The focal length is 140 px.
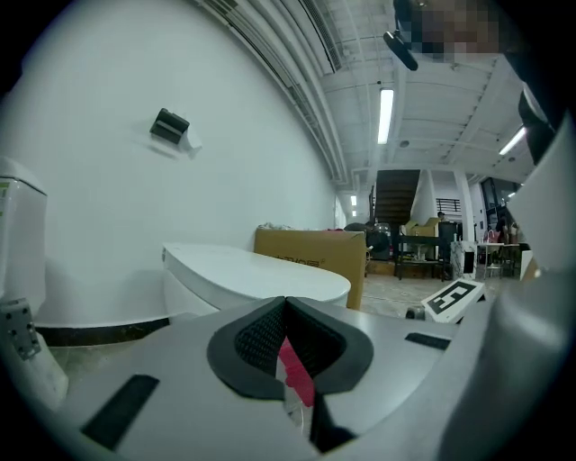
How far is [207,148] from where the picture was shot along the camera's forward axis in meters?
0.687

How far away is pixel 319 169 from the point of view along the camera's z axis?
8.654 ft

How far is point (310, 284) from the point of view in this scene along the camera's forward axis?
25.6 centimetres

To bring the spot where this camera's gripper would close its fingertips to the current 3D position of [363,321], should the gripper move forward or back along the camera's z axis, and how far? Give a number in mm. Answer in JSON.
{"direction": "back", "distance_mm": 48}

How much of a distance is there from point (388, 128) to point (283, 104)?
1.682m

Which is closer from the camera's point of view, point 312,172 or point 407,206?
point 312,172

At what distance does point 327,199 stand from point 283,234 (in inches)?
101.23

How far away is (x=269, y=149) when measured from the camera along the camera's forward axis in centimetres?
120.9

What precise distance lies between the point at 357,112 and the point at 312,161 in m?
1.200

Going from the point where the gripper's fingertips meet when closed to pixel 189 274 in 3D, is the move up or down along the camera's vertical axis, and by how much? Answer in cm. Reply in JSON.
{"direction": "down", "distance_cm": 3.6}

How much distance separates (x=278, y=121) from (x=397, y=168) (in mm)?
3234

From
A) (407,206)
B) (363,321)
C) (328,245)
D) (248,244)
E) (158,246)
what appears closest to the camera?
(363,321)

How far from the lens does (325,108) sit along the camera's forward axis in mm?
1509

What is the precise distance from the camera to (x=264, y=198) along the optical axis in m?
1.179

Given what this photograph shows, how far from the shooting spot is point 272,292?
0.655ft

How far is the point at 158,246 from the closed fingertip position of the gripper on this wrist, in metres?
0.720

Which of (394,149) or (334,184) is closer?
(394,149)

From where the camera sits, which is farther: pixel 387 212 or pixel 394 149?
pixel 387 212

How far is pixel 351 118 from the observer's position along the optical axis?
186.1 centimetres

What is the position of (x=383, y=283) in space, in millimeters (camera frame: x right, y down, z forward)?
(1631, 854, 1873)

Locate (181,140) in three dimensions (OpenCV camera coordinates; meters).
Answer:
(-0.541, -0.476, 0.534)

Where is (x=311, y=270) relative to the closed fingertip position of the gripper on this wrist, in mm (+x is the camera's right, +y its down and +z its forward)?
(73, 64, 285)

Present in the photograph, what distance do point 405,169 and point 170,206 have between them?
14.504 ft

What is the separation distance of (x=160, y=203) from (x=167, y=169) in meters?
0.175

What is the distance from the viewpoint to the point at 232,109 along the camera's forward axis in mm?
786

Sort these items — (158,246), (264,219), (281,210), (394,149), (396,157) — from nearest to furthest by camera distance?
1. (158,246)
2. (264,219)
3. (281,210)
4. (394,149)
5. (396,157)

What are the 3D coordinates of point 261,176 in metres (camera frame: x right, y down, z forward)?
(-0.203, -0.486, 1.138)
